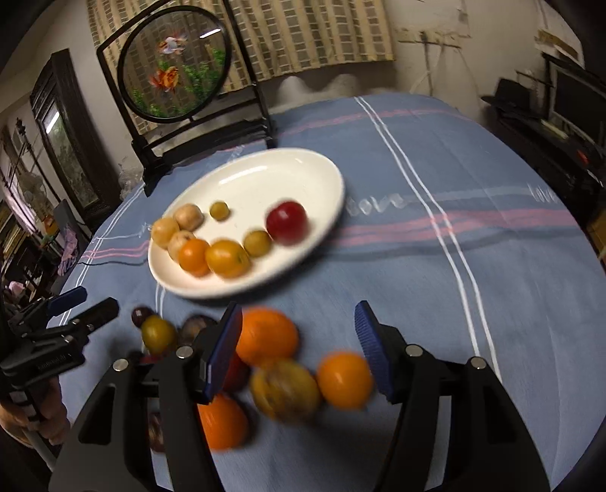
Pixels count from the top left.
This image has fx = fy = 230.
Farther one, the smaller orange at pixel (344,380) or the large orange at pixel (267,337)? the large orange
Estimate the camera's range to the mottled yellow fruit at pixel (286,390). 11.3 centimetres
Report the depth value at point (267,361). 13.7 centimetres
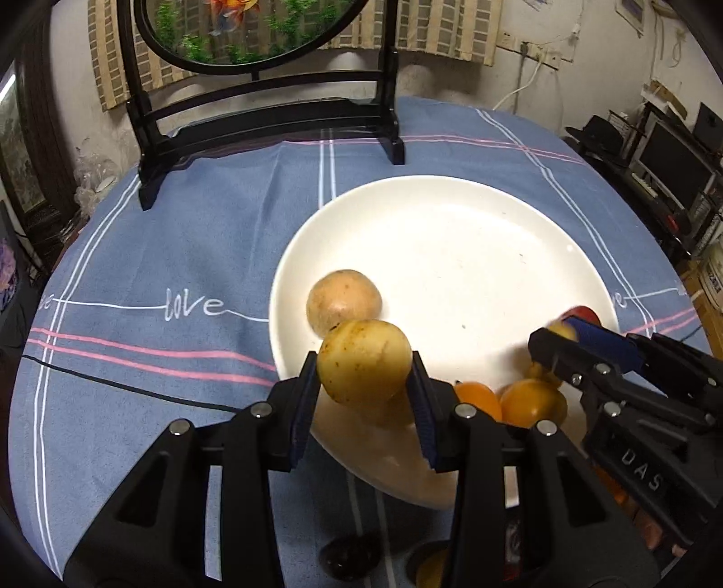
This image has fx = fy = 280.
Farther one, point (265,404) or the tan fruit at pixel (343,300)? the tan fruit at pixel (343,300)
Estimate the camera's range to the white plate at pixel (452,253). 21.6 centimetres
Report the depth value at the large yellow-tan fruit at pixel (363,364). 9.6 centimetres
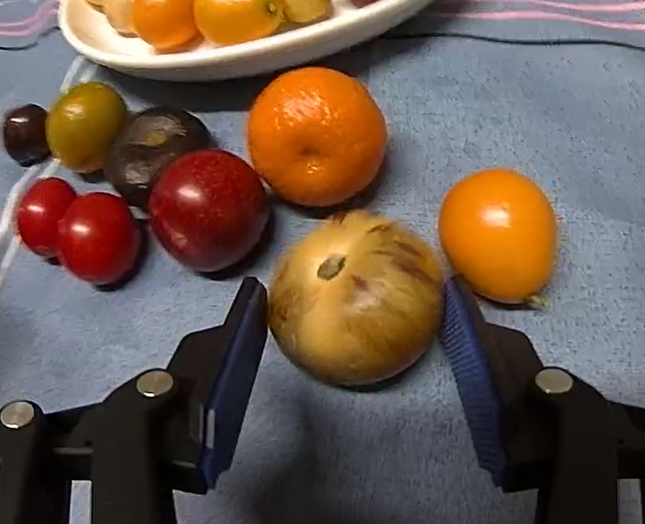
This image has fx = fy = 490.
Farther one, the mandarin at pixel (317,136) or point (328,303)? the mandarin at pixel (317,136)
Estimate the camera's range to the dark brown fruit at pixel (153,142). 17.4 centimetres
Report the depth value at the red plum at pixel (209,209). 14.1 centimetres
